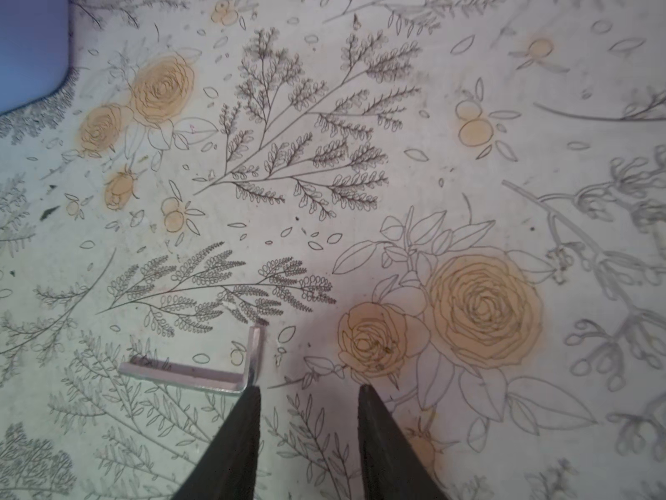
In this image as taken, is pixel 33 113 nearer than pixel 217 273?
No

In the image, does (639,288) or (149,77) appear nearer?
(639,288)

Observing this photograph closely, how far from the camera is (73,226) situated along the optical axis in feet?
0.448

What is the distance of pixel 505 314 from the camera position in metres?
0.107

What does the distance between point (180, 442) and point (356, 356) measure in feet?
0.268

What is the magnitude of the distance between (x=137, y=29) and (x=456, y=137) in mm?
186

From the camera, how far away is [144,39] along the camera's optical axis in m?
0.150

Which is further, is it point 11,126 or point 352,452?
point 11,126

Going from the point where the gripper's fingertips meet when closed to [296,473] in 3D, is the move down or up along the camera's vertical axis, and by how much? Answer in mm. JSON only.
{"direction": "down", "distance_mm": 31}

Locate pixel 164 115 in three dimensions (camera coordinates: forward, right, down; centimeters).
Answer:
(14.0, -9.0, -6.7)

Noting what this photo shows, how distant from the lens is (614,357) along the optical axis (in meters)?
0.102

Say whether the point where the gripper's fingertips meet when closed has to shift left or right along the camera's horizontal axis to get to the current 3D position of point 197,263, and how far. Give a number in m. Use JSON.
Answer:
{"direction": "left", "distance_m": 0.053}

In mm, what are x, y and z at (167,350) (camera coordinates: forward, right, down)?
(120, -74, 42)

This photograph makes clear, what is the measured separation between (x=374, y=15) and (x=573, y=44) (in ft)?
0.271

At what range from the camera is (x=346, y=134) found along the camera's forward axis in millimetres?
125

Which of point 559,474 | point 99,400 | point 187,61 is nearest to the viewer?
point 559,474

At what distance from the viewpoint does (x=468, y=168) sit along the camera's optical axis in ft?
0.384

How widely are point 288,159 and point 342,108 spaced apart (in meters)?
0.033

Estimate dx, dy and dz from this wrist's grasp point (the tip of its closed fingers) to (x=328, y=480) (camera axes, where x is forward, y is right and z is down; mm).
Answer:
(10, 7, 31)

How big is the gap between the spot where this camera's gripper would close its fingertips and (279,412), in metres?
0.023

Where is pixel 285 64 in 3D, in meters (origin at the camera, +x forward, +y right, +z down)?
(0.135, -0.024, -0.086)

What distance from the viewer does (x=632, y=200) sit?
0.108 m

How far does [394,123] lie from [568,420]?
0.386 ft

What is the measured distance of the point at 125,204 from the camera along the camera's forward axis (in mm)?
135

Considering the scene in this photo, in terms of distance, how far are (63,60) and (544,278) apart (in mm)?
262

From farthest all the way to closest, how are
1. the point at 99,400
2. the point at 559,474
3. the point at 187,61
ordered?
the point at 187,61 → the point at 99,400 → the point at 559,474

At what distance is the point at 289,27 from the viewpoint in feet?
0.454
